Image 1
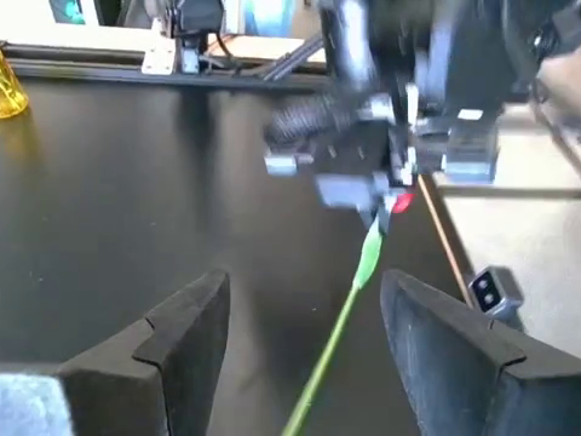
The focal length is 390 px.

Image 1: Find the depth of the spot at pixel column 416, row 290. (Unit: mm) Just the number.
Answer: 91
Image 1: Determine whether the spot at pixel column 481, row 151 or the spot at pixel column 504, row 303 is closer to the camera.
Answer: spot at pixel column 481, row 151
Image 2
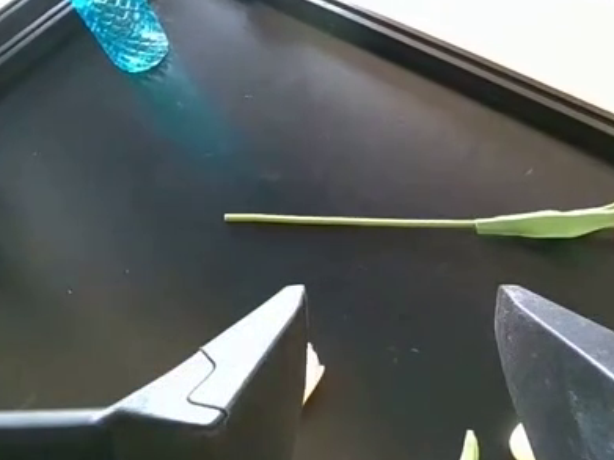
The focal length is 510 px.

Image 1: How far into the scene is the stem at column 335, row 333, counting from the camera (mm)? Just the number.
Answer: 431
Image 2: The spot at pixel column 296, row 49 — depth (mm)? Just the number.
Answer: 476
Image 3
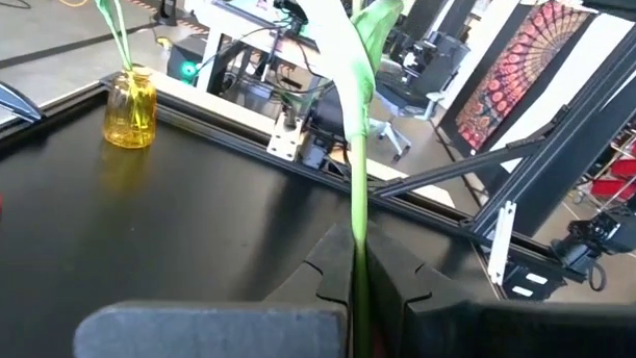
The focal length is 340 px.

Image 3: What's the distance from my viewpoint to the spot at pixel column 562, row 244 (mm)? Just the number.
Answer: 720
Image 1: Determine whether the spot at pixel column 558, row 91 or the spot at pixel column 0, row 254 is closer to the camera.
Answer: spot at pixel column 0, row 254
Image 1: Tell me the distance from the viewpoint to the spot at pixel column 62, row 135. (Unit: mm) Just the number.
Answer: 563
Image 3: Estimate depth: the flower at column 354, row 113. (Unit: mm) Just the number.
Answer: 110
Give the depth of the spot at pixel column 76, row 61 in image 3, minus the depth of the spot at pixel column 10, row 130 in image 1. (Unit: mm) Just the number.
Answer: 1816
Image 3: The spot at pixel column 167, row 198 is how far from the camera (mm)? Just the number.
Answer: 441
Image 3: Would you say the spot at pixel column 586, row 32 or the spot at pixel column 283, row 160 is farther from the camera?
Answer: spot at pixel column 586, row 32
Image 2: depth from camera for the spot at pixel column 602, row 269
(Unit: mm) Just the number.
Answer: 324
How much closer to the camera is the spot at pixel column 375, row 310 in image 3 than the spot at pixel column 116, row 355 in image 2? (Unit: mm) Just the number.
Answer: 284
